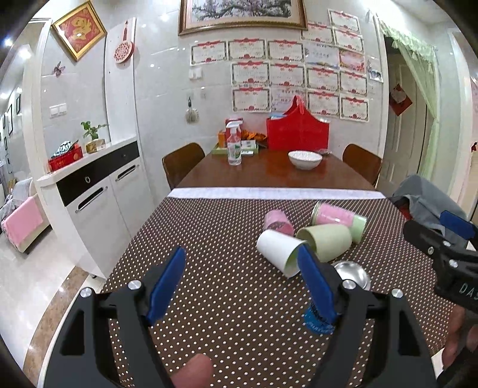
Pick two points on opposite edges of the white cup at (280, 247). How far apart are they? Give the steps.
True size ≈ 6.2 cm
Endpoints: (274, 266), (285, 234)
Size in the image = √((285 - 274)² + (266 - 234)²) = 34 px
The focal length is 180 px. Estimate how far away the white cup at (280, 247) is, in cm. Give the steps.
Depth = focal length · true size / size in the image = 180 · 6.2 / 34 = 32.8 cm
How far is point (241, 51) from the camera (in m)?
1.02
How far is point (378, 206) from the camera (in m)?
0.51
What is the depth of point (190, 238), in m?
0.43
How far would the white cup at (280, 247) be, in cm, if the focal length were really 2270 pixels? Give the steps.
Depth = focal length · true size / size in the image = 2270 · 6.2 / 34 = 413.9 cm
